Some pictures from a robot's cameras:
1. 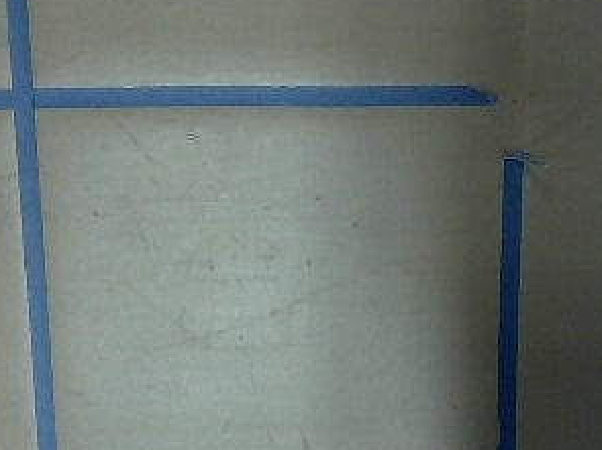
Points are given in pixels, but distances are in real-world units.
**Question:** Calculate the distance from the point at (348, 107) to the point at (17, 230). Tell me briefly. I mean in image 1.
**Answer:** About 17.7 centimetres apart.

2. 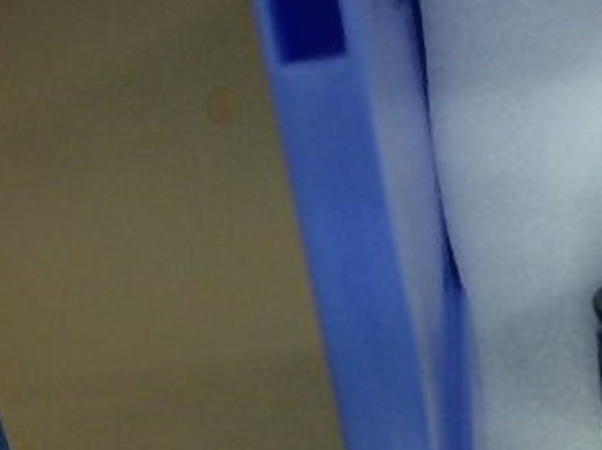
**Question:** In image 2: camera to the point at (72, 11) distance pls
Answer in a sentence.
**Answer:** Its depth is about 25.0 centimetres.

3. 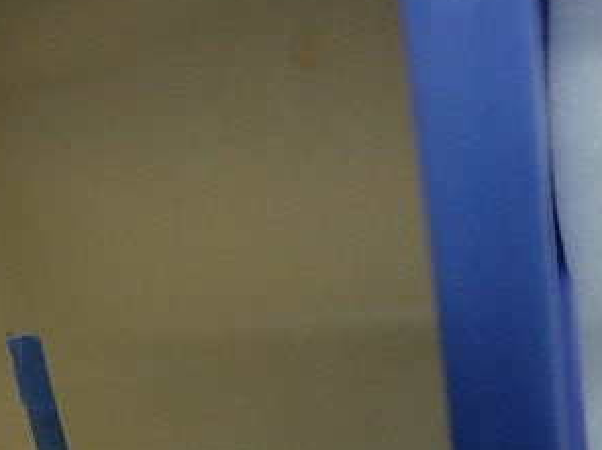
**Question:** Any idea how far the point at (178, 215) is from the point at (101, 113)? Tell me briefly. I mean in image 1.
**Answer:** Roughly 6.2 centimetres.

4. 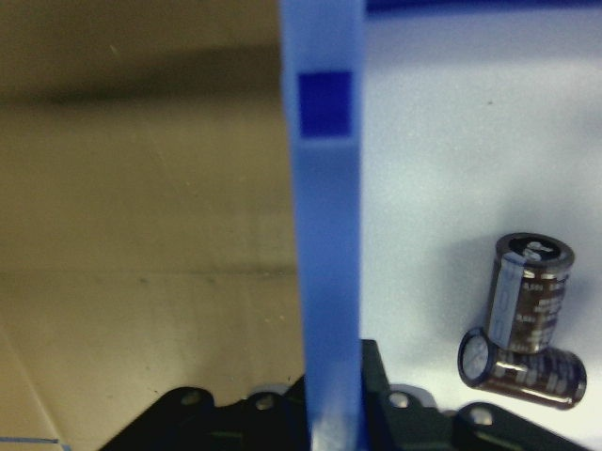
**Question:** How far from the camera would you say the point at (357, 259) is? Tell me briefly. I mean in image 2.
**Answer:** 11.2 centimetres.

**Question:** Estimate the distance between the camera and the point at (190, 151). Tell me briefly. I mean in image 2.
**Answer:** Somewhere near 25.5 centimetres.

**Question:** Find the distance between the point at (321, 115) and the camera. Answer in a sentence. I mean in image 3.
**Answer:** The depth is 22.6 centimetres.

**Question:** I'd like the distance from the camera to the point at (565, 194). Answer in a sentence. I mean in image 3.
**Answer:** Its depth is about 19.0 centimetres.

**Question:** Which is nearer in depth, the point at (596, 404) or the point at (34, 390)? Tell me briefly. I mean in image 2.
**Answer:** The point at (596, 404), by the look of it.

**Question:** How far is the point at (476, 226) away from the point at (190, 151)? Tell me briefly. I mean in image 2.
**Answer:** Close to 8.1 centimetres.

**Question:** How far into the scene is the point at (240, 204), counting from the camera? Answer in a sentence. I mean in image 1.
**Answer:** It's roughly 47.2 centimetres from the lens.

